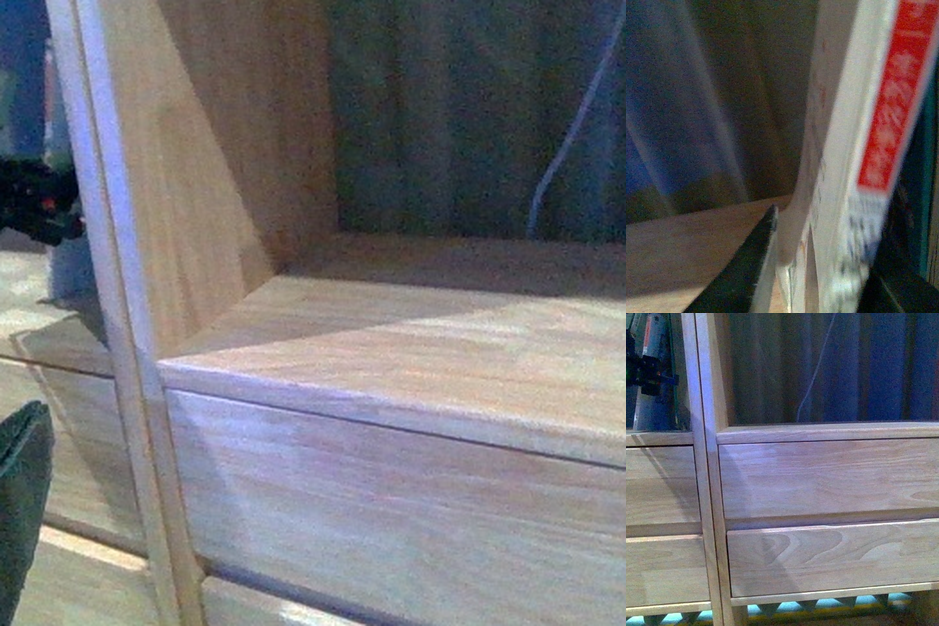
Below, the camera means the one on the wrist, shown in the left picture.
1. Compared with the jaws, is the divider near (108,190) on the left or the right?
Left.
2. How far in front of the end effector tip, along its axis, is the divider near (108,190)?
About 313 mm.
